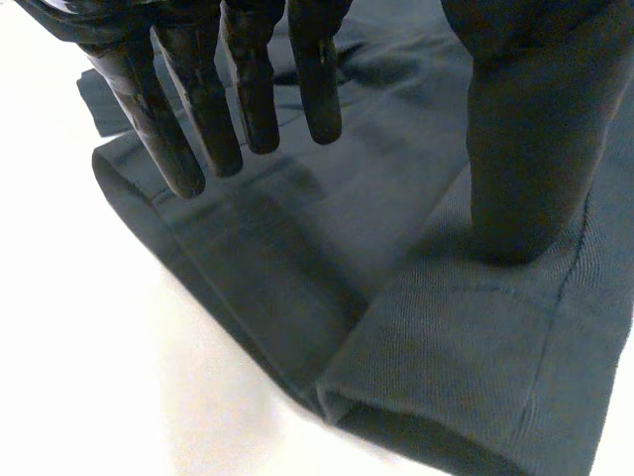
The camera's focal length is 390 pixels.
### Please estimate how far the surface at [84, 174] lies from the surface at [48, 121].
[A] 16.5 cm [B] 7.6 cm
B

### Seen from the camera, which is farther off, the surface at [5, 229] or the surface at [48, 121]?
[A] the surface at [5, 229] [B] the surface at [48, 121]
B

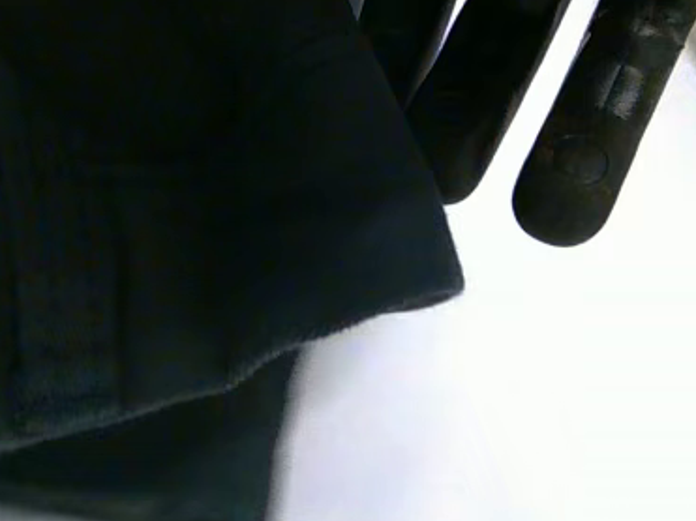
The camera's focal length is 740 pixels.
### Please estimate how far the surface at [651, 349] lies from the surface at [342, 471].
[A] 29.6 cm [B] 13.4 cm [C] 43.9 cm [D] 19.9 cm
D

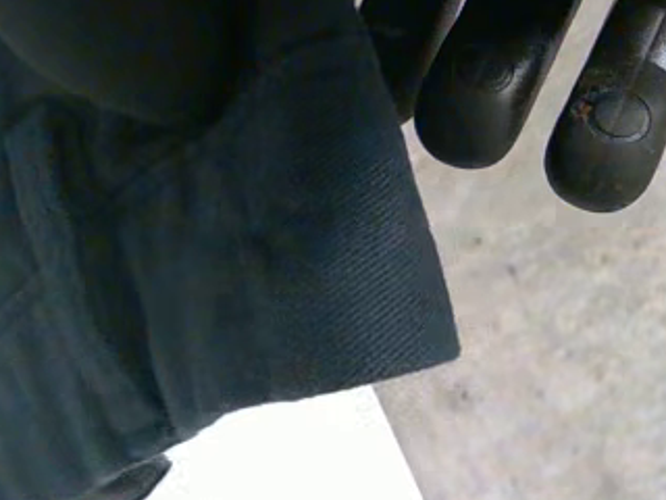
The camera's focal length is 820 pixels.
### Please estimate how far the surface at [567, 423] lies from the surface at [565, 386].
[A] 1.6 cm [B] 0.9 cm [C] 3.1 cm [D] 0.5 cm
C

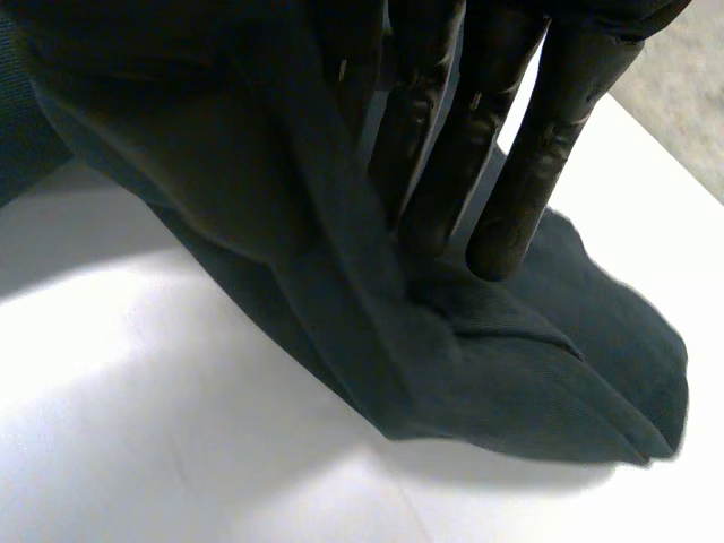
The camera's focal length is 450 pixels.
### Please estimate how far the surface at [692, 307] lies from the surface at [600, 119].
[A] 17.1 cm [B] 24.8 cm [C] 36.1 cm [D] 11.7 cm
B

